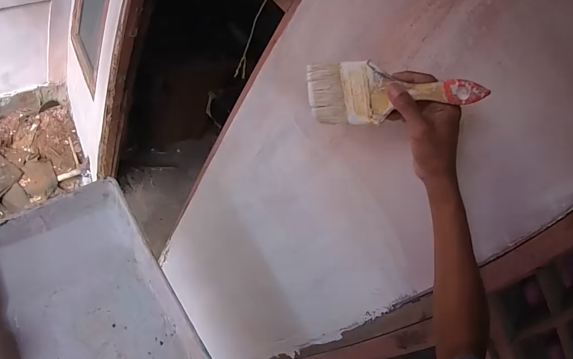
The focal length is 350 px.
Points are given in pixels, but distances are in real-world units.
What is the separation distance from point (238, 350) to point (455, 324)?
2.811ft

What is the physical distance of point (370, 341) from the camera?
623 mm

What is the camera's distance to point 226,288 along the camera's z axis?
3.201 ft

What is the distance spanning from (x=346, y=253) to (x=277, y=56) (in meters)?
0.38

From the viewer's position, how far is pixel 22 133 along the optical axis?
74.66 inches

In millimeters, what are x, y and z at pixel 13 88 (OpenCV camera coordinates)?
(-1840, -695, 1766)

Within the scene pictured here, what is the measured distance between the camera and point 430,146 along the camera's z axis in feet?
1.08

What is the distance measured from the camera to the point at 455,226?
1.106 feet

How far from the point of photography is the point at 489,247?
1.359 ft

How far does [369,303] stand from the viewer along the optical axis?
0.60m

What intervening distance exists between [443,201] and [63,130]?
2515 millimetres

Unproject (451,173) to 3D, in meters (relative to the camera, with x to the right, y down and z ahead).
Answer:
(0.176, -0.009, 0.337)

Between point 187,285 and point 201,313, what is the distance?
0.12m

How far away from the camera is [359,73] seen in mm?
361

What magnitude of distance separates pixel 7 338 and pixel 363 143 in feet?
1.98

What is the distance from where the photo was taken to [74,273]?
1.348 feet

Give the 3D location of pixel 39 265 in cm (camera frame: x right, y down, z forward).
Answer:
(-35.5, 12.0, 39.3)
